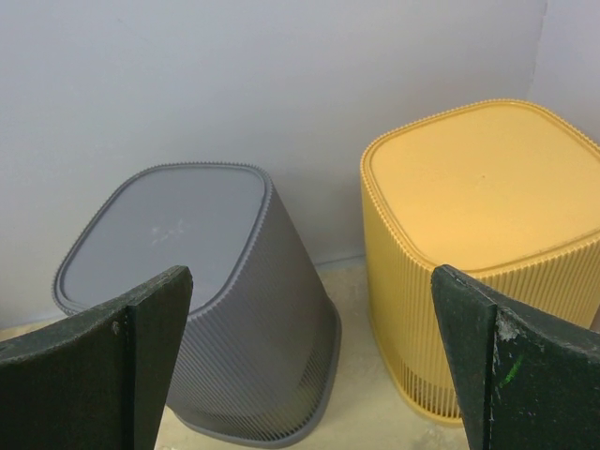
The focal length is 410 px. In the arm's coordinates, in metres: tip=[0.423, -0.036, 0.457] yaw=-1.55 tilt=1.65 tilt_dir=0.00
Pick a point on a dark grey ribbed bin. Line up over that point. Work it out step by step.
Dark grey ribbed bin: at (195, 215)
Where the gripper would land: (362, 413)
Gap right in the image ~ -0.150 m
Gap up in the image ~ 0.198 m
Image right, in the arm's axes = (cos(yaw), sin(yaw)) = (cos(-1.55), sin(-1.55)) = (0.021, -1.000)
Image up, in the arm's axes = (-sin(yaw), cos(yaw)) = (1.000, 0.021)
Move = gap right * image right + gap up * image up = -0.150 * (0.021, -1.000) + 0.198 * (1.000, 0.021) = (0.195, 0.154) m
Target = tip + move = (0.423, -0.036) + (0.195, 0.154) = (0.618, 0.118) m
Distance to move = sqrt(0.195**2 + 0.154**2) = 0.248 m
Lined up before moving (within 0.02 m)? 0.248 >= 0.02, so no
